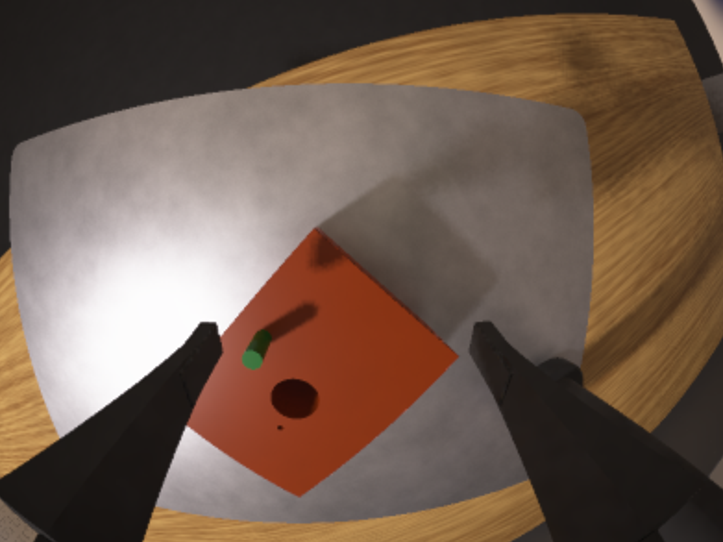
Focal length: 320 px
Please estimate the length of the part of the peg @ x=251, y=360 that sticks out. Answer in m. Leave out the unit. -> 0.031
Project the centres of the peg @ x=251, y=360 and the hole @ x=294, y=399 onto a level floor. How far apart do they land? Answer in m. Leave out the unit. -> 0.044
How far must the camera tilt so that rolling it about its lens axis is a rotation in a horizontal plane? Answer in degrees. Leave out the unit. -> 11
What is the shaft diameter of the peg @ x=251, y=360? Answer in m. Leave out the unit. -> 0.010
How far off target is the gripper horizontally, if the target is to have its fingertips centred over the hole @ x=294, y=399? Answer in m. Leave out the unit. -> 0.066
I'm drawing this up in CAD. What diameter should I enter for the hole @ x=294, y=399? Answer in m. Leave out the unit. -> 0.030
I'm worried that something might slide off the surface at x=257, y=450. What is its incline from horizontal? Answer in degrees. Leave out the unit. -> 0
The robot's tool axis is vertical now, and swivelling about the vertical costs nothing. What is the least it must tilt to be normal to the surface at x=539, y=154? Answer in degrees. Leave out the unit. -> 0
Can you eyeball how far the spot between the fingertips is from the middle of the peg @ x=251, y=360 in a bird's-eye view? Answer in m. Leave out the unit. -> 0.047
